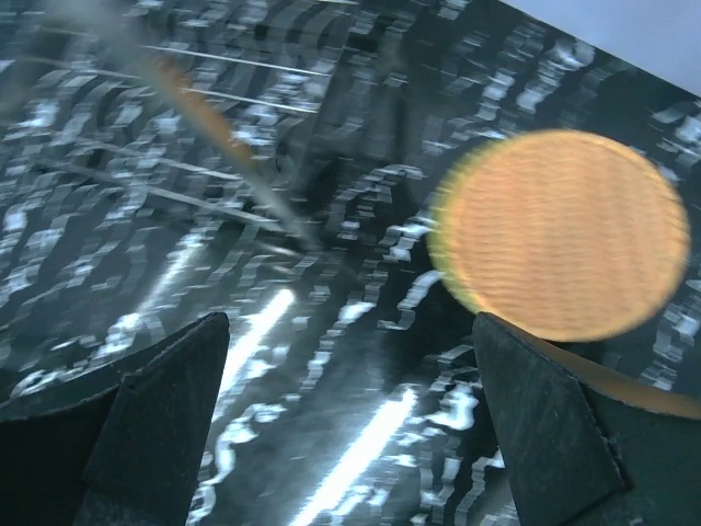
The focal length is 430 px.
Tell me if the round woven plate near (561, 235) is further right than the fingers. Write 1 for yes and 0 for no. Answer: 1
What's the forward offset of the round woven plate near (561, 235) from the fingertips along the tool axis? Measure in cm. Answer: 16.9 cm.
